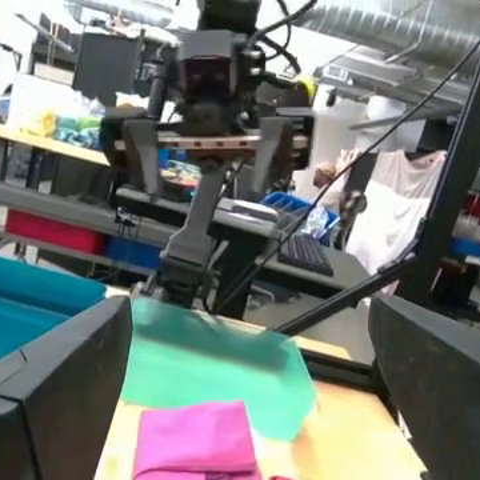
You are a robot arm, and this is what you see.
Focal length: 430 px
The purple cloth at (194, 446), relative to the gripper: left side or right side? Left
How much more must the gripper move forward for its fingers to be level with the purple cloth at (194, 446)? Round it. 22 cm
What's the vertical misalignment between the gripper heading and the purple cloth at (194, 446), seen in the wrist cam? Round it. Down 27 cm
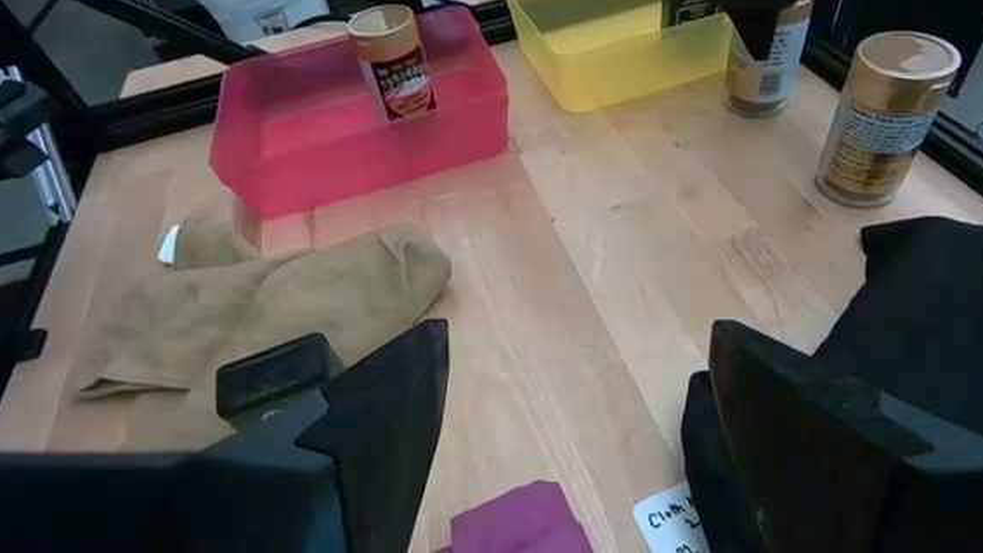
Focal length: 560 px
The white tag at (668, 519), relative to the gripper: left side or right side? Right
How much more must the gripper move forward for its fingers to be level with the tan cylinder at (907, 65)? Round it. 28 cm
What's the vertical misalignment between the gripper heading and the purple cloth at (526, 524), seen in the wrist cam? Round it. Down 17 cm
